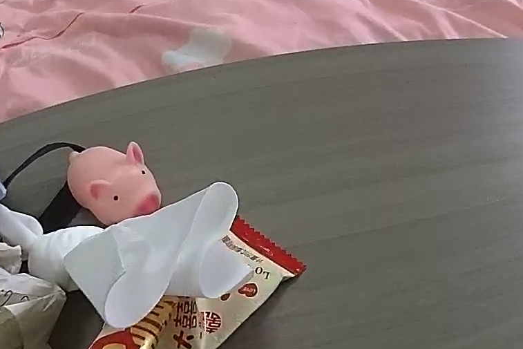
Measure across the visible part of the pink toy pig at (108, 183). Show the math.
Actual size ≈ 3.8 cm
Opposite edges: (72, 194), (149, 171)
Size in pixels = √((149 − 72)² + (194 − 171)²) = 80 px
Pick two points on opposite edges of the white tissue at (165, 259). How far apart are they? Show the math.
Actual size ≈ 4.4 cm
Opposite edges: (84, 293), (222, 237)
Size in pixels = √((222 − 84)² + (293 − 237)²) = 149 px
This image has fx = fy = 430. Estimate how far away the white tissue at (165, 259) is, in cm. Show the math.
Distance from the camera = focal length × actual size / size in pixels = 430 × 4.4 / 149 = 12.7 cm
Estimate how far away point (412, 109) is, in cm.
21.4
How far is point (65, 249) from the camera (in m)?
0.16
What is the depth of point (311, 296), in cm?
16.3
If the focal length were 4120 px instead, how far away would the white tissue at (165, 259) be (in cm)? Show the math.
Distance from the camera = focal length × actual size / size in pixels = 4120 × 4.4 / 149 = 121.7 cm
